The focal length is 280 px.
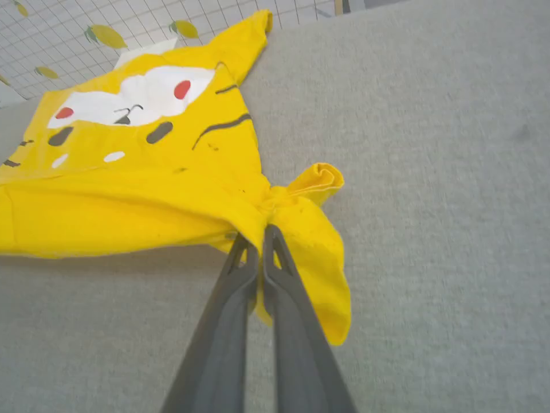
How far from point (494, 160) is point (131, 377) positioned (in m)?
0.283

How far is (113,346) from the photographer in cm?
19.5

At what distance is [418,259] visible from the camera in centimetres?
17.6

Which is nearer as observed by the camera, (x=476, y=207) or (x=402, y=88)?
(x=476, y=207)

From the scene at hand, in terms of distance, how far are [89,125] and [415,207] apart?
322 millimetres

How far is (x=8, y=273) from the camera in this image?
0.246 metres

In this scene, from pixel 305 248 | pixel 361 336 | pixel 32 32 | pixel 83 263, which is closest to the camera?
pixel 305 248

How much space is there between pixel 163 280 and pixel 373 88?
0.752 feet

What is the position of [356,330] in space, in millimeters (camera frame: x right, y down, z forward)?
(47, 71, 168)

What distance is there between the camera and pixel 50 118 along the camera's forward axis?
0.320m

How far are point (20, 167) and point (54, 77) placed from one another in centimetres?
96.7

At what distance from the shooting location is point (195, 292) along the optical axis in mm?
196

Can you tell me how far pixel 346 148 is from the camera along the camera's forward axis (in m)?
0.219

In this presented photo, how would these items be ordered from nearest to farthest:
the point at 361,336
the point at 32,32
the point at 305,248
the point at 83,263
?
the point at 305,248
the point at 361,336
the point at 83,263
the point at 32,32

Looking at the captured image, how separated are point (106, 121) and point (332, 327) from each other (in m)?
0.297

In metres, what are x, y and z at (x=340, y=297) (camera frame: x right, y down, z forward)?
(0.032, 0.045, 0.145)

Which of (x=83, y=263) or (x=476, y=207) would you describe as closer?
(x=476, y=207)

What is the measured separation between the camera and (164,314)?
0.195 meters

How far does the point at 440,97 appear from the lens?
224 mm

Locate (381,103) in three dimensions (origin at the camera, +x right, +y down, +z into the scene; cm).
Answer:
(8.5, -8.2, 23.2)

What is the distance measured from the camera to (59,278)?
0.229m

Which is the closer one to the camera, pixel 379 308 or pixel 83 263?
pixel 379 308
